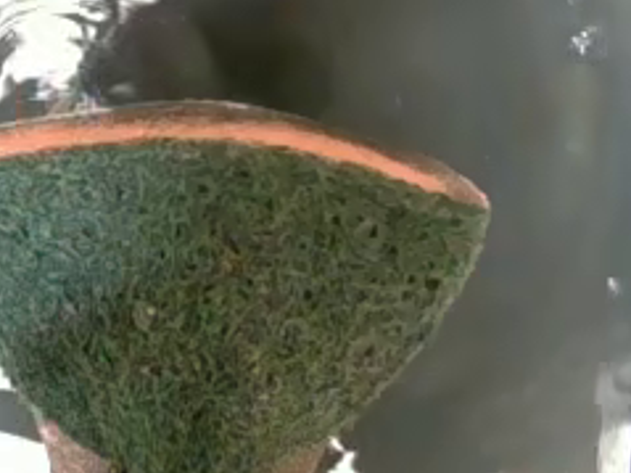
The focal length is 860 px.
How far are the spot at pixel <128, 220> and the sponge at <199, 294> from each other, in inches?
0.4

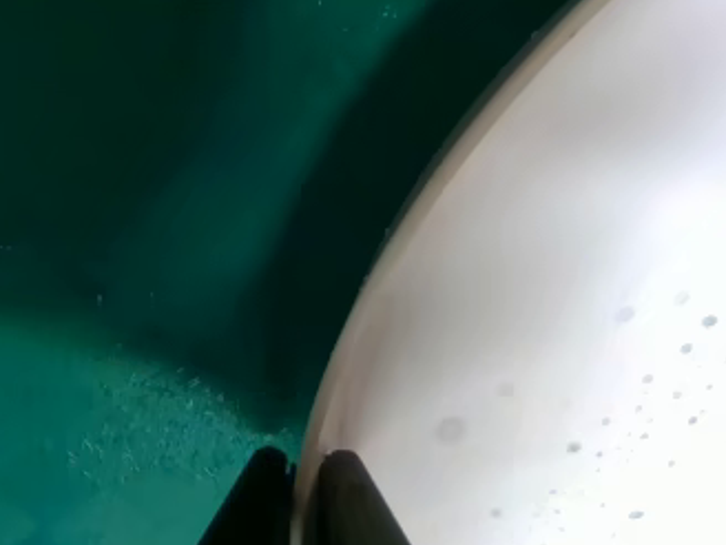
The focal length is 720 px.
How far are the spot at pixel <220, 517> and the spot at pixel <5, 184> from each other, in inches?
1.7

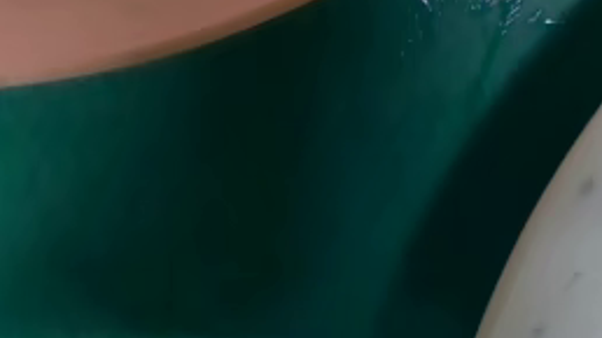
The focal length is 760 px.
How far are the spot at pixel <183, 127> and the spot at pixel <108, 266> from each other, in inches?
0.9

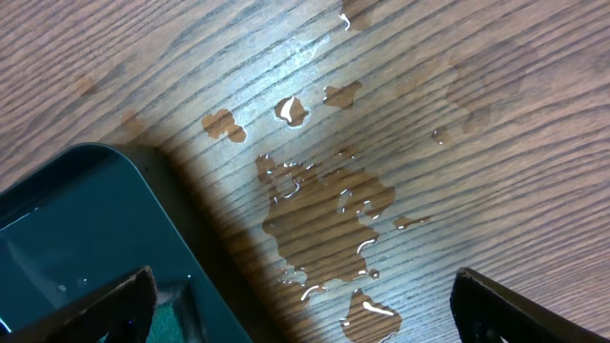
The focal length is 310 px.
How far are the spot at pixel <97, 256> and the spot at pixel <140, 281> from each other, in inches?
5.8

